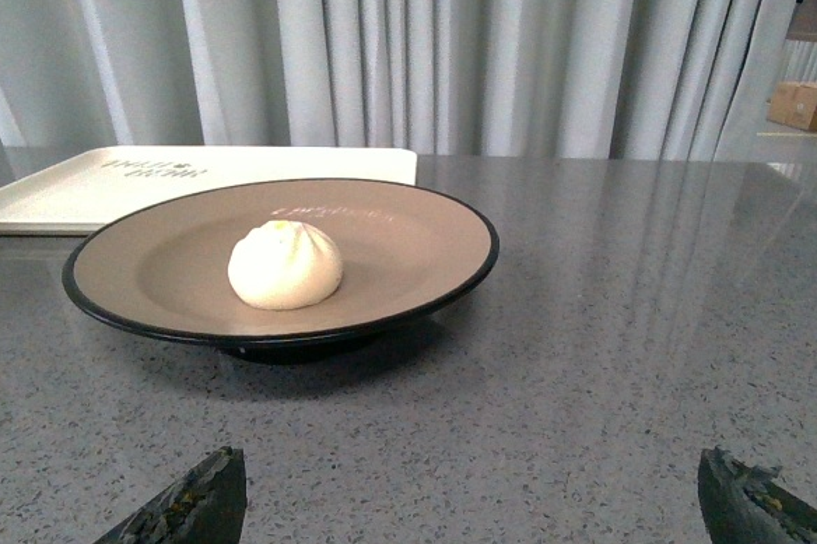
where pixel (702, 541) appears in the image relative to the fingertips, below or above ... below
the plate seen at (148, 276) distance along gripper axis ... 20 cm
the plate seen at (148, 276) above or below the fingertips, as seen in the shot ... above
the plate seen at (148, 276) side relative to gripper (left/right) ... left
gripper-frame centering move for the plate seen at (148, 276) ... 15 cm to the left; 5 cm down
